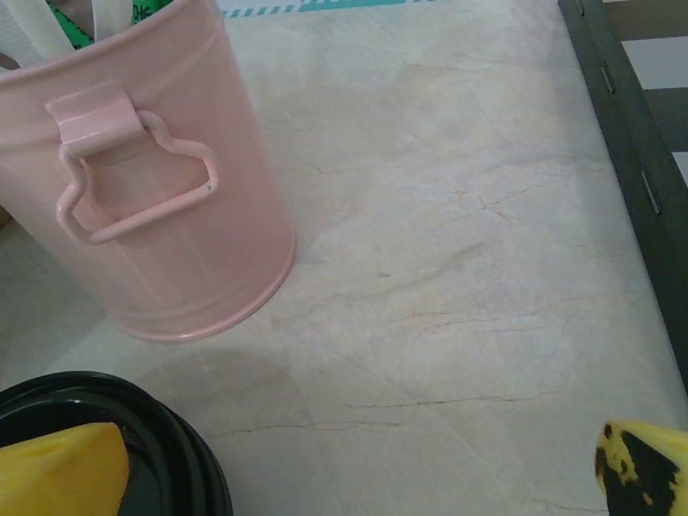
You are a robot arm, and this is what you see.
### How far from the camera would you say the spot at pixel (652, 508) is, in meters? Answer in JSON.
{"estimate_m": 0.075}

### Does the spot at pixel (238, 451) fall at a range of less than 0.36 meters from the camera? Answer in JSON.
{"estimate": true}

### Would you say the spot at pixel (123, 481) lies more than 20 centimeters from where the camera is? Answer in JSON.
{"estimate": false}

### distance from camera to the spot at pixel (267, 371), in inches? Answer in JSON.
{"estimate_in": 7.1}

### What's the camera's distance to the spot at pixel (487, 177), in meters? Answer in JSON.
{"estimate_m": 0.230}

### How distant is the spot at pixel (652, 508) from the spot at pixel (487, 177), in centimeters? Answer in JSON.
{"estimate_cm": 17.6}

